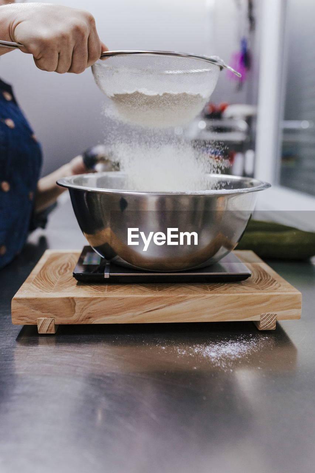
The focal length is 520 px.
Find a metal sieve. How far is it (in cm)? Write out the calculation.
Position in the image: (157, 84)
Opposite edges: (96, 82), (239, 75)
Size in pixels = sqrt((239 - 96)^2 + (82 - 75)^2) = 143 px
Actual size ≈ 21.9 cm
Depth = focal length * actual size / size in pixels = 520 * 21.9 / 143 = 79.6 cm
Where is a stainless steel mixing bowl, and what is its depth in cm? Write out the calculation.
Position in the image: (161, 215)
Opposite edges: (75, 215), (247, 221)
Size in pixels = sqrt((247 - 75)^2 + (221 - 215)^2) = 172 px
Actual size ≈ 22.3 cm
Depth = focal length * actual size / size in pixels = 520 * 22.3 / 172 = 67.4 cm
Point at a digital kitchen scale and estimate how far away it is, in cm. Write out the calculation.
Position in the image: (123, 274)
Opposite edges: (75, 270), (250, 273)
Size in pixels = sqrt((250 - 75)^2 + (273 - 270)^2) = 175 px
Actual size ≈ 24.1 cm
Depth = focal length * actual size / size in pixels = 520 * 24.1 / 175 = 71.6 cm
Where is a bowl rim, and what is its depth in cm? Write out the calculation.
Position in the image: (219, 191)
Opposite edges: (58, 184), (270, 186)
Size in pixels = sqrt((270 - 58)^2 + (186 - 184)^2) = 212 px
Actual size ≈ 27.6 cm
Depth = focal length * actual size / size in pixels = 520 * 27.6 / 212 = 67.7 cm
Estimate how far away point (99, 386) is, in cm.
57.5
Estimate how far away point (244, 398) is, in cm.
56.4
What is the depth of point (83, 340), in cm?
66.8
